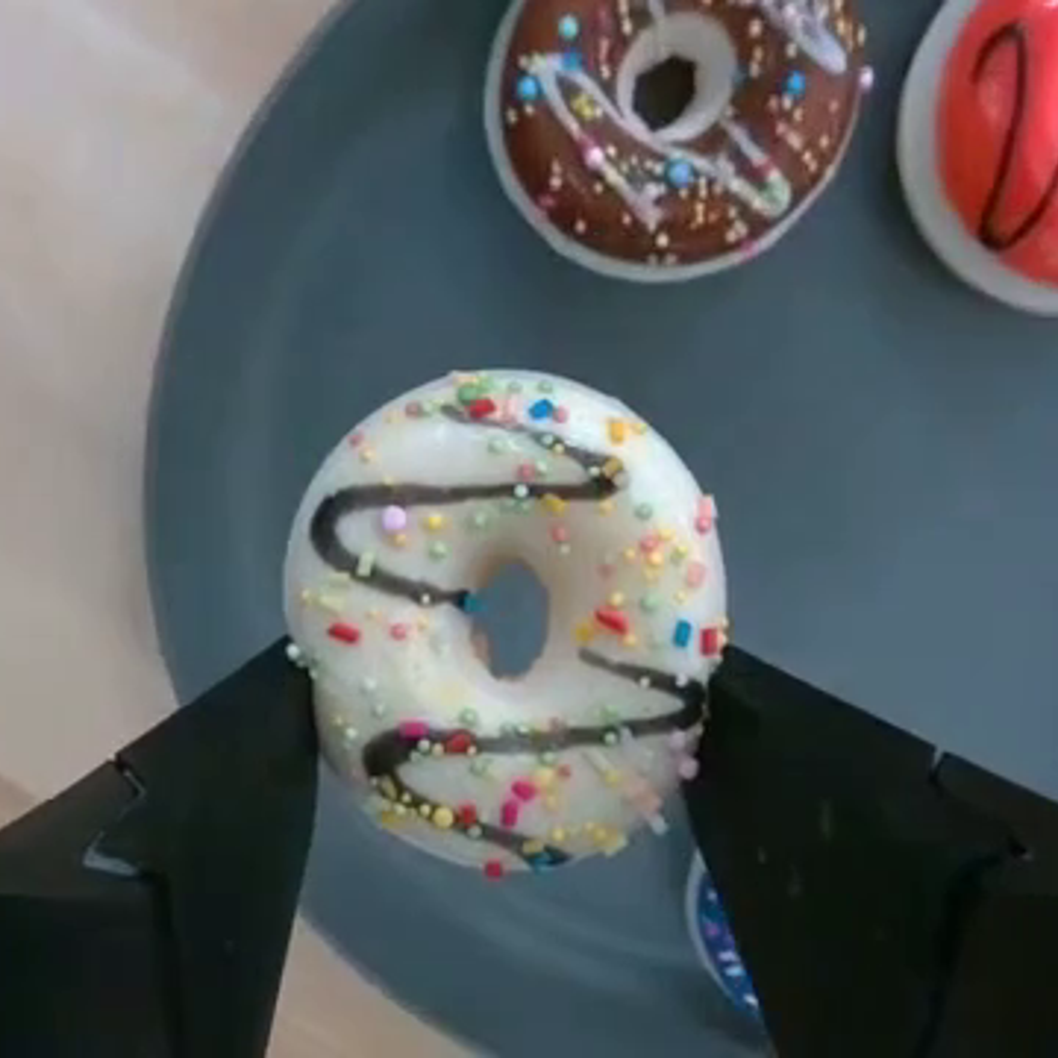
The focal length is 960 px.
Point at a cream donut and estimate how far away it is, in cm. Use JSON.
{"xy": [504, 468], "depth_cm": 9.1}
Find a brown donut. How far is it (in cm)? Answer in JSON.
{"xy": [674, 104], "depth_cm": 12.9}
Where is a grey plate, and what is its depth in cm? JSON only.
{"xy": [1047, 512], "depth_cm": 14.3}
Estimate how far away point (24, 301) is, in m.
0.151
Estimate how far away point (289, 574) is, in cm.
9.6
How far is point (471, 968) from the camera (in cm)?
15.7
